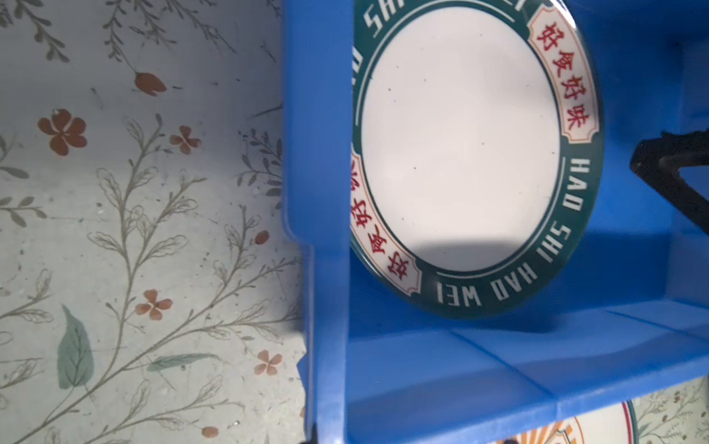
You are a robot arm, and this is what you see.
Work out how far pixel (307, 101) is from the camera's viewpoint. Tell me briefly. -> Close to 11.8cm.
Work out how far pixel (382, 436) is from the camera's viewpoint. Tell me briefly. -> Close to 13.3cm.
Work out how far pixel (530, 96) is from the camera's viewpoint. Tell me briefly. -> Close to 24.1cm.
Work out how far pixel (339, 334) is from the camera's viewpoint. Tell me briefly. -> Close to 12.2cm.
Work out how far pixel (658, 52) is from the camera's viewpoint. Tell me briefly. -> Close to 29.9cm.
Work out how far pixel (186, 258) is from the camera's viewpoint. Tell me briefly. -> Close to 20.0cm.
